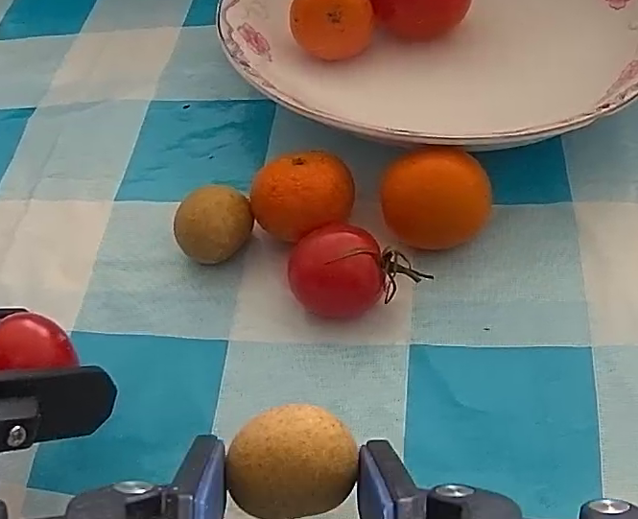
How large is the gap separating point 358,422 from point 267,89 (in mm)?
113

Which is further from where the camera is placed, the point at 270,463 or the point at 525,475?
the point at 525,475

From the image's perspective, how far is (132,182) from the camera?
0.870 feet

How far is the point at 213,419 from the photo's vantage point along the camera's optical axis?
0.670 feet

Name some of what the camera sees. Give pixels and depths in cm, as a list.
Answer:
- tan round fruit (292, 463): 13.3 cm

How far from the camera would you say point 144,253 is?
24.4 cm

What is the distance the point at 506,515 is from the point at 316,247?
0.427ft

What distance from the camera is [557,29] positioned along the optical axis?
28.0 cm

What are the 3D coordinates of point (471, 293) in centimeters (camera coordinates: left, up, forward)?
(-4.7, -1.0, 21.9)

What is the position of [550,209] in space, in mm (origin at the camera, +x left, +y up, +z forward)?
(-78, 17, 234)

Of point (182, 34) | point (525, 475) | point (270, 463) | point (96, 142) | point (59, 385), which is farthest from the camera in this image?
point (182, 34)

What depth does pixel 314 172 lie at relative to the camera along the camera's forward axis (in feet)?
0.73

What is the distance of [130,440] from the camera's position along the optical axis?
20.2 cm

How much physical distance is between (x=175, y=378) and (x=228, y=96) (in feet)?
0.42

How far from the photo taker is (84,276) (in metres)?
0.24

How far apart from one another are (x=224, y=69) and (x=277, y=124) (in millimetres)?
46

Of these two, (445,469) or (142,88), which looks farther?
(142,88)

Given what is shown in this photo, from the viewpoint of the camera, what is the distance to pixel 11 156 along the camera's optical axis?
0.28m
